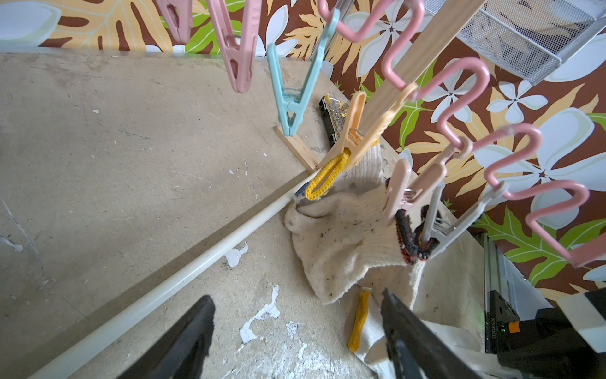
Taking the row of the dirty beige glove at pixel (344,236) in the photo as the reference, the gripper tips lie below it.
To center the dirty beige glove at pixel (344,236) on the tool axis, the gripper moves 0.044 metres to the right and 0.051 metres down.
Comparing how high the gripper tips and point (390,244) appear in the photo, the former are lower.
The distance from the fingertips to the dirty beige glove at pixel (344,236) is 0.127 metres.
